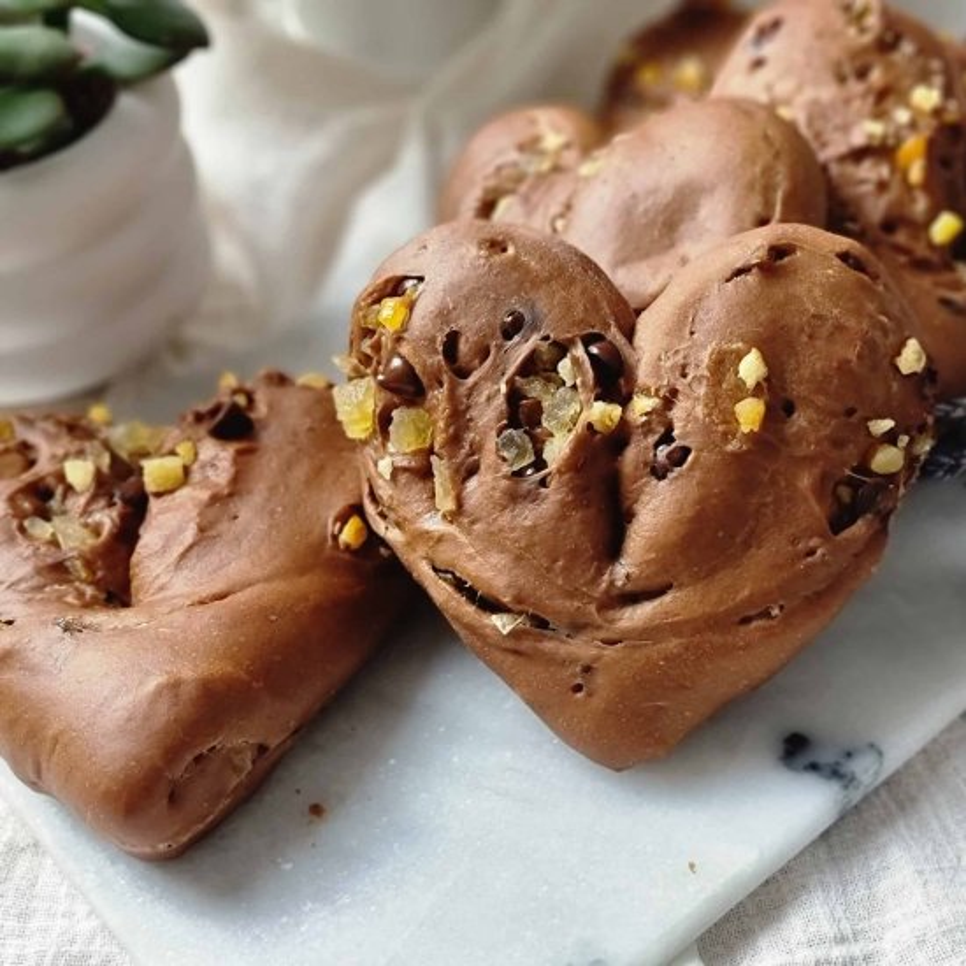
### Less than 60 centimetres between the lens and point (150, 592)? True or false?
true

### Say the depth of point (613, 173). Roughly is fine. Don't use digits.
forty-four centimetres

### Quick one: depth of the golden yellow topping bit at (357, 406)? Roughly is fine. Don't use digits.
forty-one centimetres

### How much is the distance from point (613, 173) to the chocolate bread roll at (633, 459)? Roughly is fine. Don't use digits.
seven centimetres

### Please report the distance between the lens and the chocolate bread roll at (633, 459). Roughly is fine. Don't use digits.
thirty-nine centimetres

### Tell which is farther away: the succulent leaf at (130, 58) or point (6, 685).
the succulent leaf at (130, 58)

